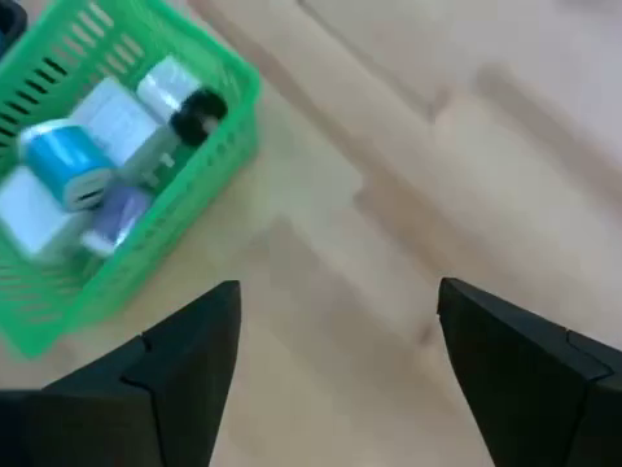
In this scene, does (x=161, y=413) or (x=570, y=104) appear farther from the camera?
(x=570, y=104)

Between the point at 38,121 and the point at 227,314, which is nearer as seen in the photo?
the point at 227,314

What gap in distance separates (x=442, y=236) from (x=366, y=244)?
1.46 inches

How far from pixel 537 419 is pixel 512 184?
155mm

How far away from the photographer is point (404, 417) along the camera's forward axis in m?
0.197

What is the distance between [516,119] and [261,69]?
136 mm

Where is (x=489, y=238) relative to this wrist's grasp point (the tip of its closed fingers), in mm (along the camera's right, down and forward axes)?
(75, -15, 92)

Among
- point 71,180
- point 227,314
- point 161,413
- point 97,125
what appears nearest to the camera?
point 161,413

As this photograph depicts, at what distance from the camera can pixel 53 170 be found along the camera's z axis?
190 mm

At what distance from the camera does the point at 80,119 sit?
0.217 meters

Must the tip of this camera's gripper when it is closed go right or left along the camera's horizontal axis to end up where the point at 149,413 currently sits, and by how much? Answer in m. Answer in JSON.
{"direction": "left", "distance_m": 0.032}

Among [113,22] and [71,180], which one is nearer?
[71,180]

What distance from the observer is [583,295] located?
191mm

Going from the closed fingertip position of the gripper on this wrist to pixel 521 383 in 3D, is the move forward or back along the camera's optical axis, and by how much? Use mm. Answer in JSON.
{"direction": "back", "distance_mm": 36}

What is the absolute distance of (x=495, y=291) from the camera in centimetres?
19.8

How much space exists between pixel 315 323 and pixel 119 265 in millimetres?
94

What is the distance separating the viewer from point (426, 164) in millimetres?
211

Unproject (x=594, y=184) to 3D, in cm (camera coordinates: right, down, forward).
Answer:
(13.2, -2.3, 19.7)

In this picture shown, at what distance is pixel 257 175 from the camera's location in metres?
0.225

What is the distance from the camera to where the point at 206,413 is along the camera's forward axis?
0.264 ft

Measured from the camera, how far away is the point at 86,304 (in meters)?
0.174

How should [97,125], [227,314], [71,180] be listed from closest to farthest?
[227,314] → [71,180] → [97,125]

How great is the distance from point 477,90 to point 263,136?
11.2 centimetres

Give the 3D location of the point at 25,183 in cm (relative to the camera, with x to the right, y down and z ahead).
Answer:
(-14.6, -2.6, 21.4)

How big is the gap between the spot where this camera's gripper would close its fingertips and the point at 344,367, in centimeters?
10.7

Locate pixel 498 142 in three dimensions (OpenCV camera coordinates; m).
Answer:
(0.092, -0.045, 0.207)
